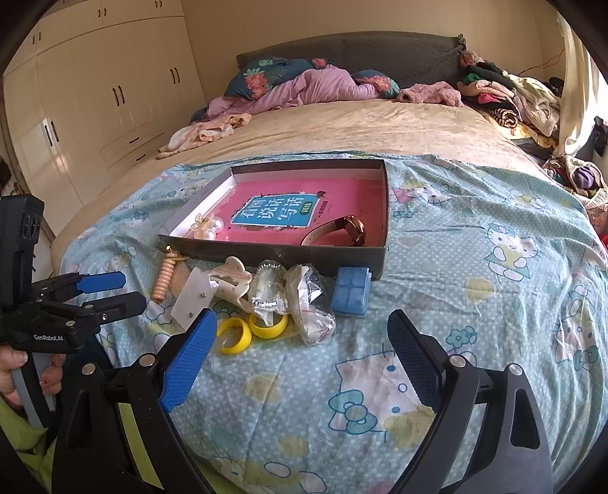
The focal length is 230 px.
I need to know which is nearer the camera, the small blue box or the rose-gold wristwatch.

The small blue box.

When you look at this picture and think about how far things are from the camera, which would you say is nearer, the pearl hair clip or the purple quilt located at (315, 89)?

The pearl hair clip.

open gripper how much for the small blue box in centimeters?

About 3.1cm.

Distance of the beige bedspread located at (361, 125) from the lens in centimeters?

About 68.9cm.

